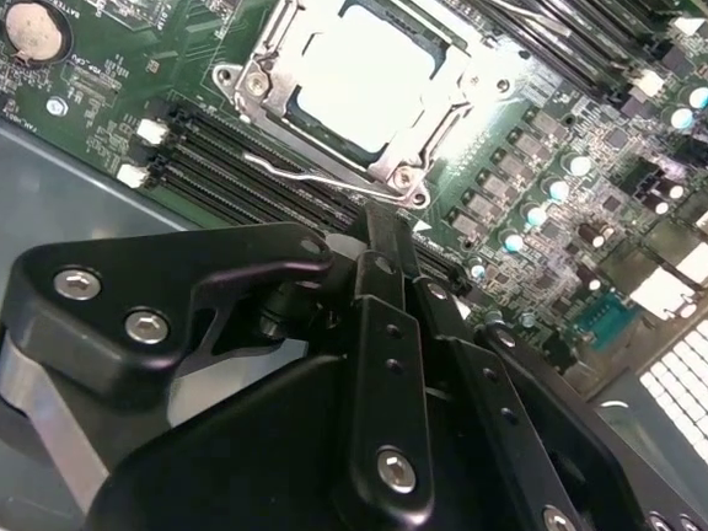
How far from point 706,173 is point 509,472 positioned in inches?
7.88

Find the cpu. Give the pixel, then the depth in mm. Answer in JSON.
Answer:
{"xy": [373, 69], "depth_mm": 183}

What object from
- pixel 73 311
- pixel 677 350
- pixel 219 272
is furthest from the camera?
pixel 677 350

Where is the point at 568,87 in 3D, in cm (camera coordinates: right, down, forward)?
(8.7, -7.2, 19.5)

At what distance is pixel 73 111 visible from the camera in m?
0.196

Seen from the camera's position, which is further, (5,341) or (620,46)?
(620,46)

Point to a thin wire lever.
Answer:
(331, 182)

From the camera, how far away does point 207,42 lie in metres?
0.185

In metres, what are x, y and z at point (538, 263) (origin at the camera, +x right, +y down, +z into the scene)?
(0.087, -0.001, 0.231)

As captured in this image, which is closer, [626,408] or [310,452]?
[310,452]

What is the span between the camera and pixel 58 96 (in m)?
0.194

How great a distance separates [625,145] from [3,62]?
25.7 centimetres

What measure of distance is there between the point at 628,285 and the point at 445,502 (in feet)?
0.577

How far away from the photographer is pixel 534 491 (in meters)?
0.069

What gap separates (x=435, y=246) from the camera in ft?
0.742

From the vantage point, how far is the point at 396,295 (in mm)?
113

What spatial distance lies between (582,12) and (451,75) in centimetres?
5.3

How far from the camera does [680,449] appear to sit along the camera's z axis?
18.5 centimetres

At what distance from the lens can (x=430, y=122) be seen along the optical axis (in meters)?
0.195
